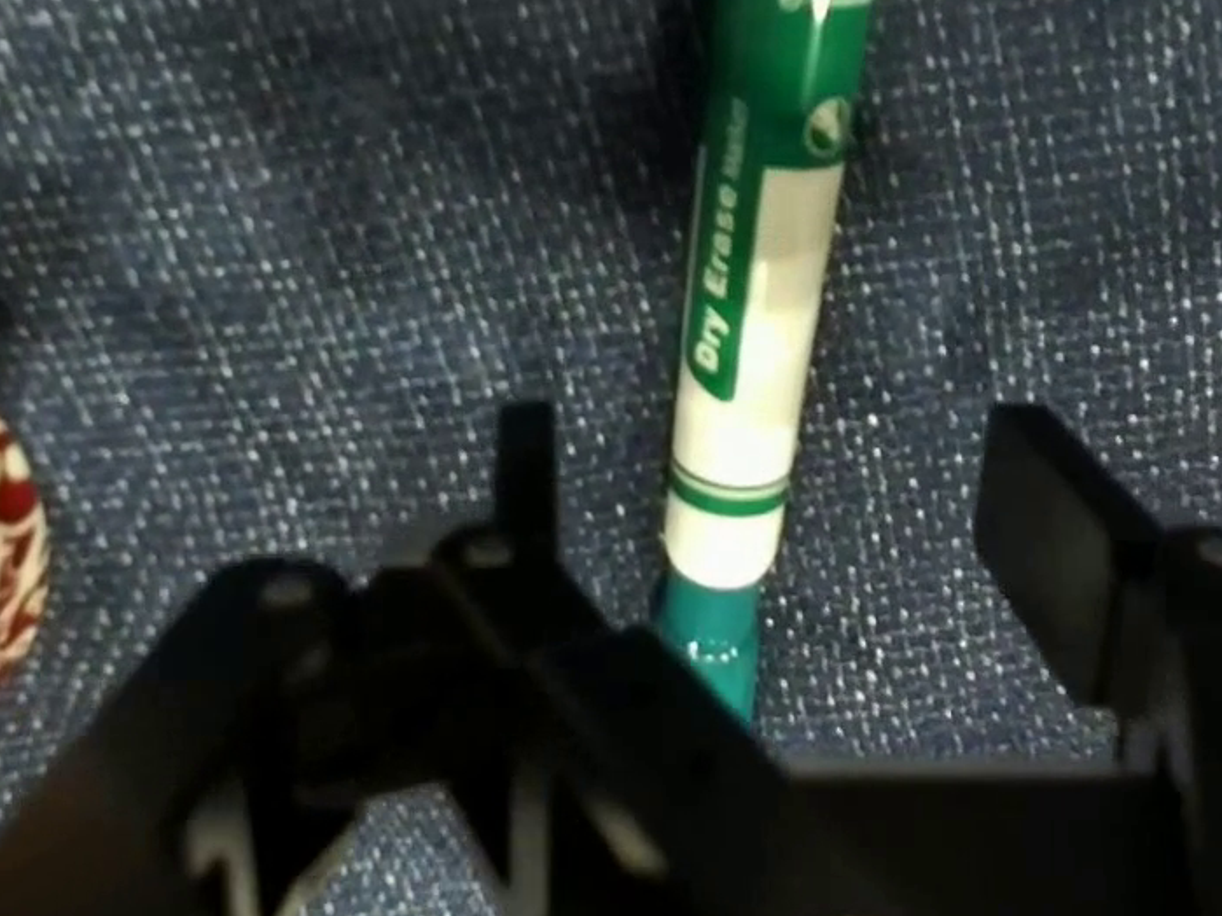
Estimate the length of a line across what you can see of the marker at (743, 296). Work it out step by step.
True size ≈ 1.8 cm
Opposite edges: (685, 287), (820, 309)
Apparent size = √((820 - 685)² + (309 - 287)²) = 137 px
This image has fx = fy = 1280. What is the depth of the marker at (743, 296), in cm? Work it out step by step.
Depth = focal length × true size / apparent size = 1280 × 1.8 / 137 = 16.8 cm
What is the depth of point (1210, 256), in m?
0.183
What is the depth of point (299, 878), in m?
0.113
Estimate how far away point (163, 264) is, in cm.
17.7
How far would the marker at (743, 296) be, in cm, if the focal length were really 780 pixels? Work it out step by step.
Depth = focal length × true size / apparent size = 780 × 1.8 / 137 = 10.2 cm
